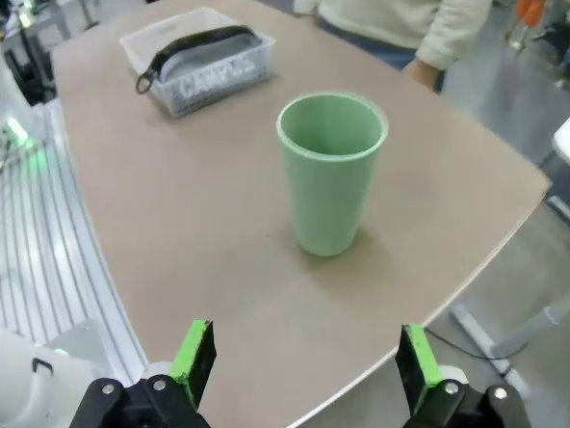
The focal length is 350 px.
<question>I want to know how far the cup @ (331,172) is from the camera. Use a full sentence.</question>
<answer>Seen from the camera, the cup @ (331,172) lies at a depth of 25.2 cm.</answer>
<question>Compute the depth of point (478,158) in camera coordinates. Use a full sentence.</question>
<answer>Point (478,158) lies at roughly 46.4 cm from the camera.</answer>
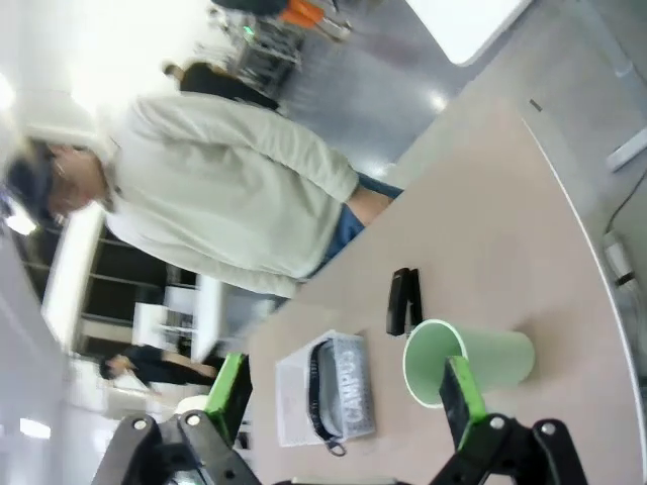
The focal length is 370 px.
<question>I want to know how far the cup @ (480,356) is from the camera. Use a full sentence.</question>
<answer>Seen from the camera, the cup @ (480,356) lies at a depth of 31.5 cm.</answer>
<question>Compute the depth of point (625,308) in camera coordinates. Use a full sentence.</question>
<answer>Point (625,308) lies at roughly 86.0 cm from the camera.</answer>
